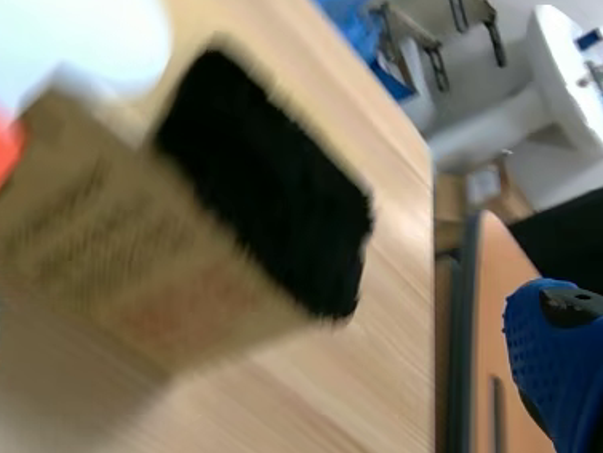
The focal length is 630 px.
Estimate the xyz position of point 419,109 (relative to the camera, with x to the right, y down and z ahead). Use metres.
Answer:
(0.442, -0.432, 2.379)

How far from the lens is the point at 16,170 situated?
206 millimetres

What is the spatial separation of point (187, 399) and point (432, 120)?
7.730 ft

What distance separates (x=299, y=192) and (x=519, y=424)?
436 millimetres

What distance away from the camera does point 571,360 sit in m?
0.092

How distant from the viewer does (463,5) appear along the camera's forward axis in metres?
2.092

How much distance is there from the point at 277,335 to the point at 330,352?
16.5cm

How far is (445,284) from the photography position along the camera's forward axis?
0.629 m

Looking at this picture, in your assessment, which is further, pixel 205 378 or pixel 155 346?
pixel 205 378

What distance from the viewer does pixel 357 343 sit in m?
0.430

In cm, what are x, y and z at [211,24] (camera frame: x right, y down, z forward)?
(-6.3, -14.2, 45.7)

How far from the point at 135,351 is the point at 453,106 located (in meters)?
2.479

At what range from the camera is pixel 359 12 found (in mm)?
2020

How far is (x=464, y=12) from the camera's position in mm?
2110

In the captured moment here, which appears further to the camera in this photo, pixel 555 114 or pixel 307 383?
pixel 555 114

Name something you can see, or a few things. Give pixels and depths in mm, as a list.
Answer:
- cardboard box [106, 263]: 233 mm

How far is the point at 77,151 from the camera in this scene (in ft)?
0.644

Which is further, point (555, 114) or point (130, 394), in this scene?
point (555, 114)
